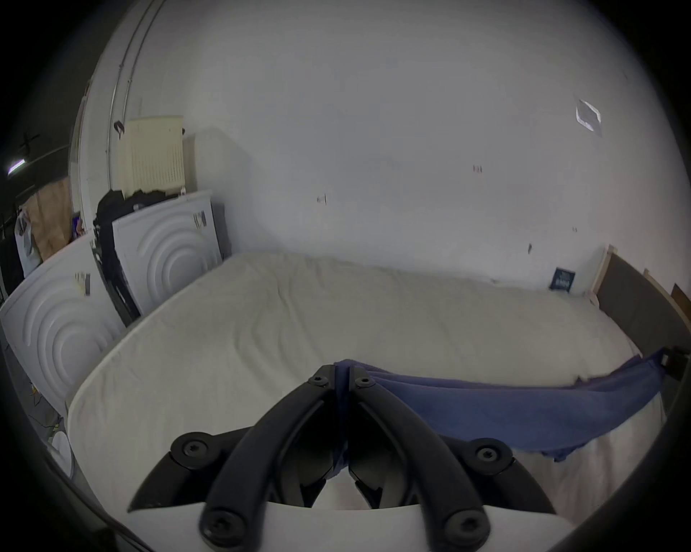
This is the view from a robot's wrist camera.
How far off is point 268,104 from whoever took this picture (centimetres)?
It's about 70.1 centimetres away.

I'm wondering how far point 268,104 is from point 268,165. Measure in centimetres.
Roughly 32.3 centimetres.

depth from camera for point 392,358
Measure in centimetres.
It's roughly 42.2 centimetres from the lens.

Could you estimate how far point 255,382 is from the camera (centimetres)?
It's about 34.8 centimetres away.

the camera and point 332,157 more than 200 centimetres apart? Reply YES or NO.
NO

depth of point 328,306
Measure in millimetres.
Roughly 590 millimetres from the viewpoint.

